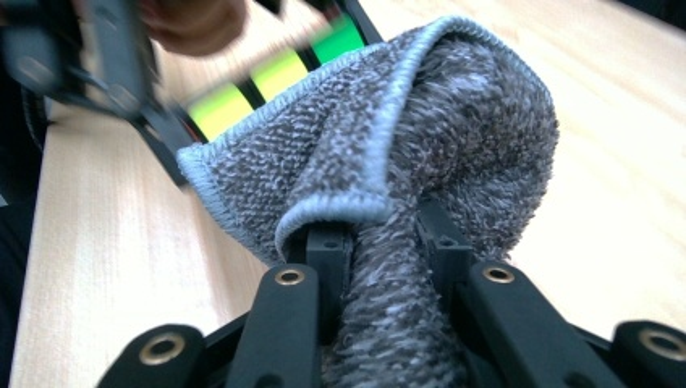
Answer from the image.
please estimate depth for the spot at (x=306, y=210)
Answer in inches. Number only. 3.3
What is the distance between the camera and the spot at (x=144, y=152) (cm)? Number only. 23.4
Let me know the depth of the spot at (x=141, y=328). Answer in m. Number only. 0.161
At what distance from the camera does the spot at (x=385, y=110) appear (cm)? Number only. 8.8
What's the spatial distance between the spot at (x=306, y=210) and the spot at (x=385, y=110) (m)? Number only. 0.032
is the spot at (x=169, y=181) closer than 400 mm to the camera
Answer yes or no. yes
